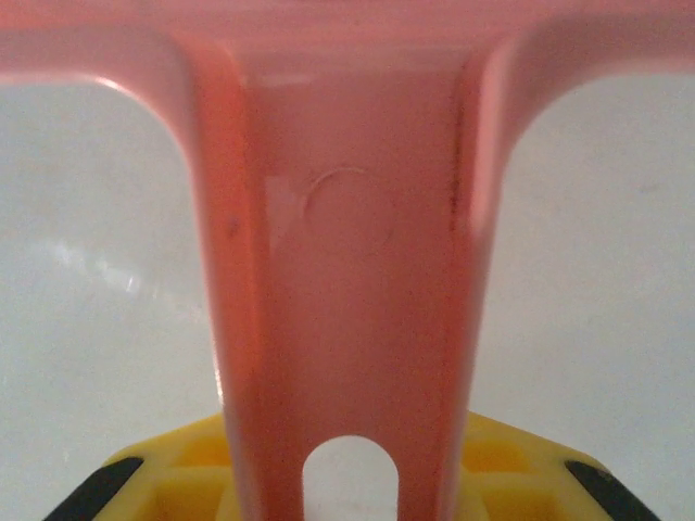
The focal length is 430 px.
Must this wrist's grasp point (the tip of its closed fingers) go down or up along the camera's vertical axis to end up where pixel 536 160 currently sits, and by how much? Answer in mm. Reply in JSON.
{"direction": "up", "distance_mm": 61}

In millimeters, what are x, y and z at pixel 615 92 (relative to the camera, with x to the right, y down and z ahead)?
(71, -44, 112)

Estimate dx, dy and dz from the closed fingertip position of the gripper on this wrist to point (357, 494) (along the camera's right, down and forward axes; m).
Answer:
(0.003, 0.053, 0.063)

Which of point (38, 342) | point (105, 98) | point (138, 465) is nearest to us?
point (138, 465)

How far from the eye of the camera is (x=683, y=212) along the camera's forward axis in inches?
4.87

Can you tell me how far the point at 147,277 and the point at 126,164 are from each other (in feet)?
0.107

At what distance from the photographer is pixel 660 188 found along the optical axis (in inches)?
4.76

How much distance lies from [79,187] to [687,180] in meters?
0.170

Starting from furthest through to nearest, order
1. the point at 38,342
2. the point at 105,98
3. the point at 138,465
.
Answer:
the point at 38,342 → the point at 105,98 → the point at 138,465

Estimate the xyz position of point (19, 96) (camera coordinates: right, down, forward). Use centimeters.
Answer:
(-8.2, -4.2, 10.7)

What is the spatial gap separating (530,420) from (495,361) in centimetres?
2.9

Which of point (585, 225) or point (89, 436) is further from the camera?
point (89, 436)

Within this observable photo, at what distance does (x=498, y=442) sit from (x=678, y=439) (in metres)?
0.130

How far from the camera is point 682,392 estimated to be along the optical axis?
0.146 meters

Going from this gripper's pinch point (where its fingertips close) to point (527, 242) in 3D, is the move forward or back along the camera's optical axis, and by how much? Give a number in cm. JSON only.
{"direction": "forward", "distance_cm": 3.1}

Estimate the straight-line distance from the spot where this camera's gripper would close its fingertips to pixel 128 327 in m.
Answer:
0.078

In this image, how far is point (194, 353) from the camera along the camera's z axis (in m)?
0.134

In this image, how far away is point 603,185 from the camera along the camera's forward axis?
0.120m

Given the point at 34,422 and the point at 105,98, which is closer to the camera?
the point at 105,98

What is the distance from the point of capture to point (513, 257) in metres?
0.127

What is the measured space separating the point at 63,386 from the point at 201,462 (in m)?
0.094

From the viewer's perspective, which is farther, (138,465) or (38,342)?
(38,342)

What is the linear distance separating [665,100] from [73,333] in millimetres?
182

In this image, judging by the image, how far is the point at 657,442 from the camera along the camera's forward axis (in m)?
0.154

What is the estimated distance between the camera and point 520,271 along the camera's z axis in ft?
0.421

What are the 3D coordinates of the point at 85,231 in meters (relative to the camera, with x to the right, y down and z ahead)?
(-0.073, -0.008, 0.119)

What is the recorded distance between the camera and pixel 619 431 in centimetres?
15.1
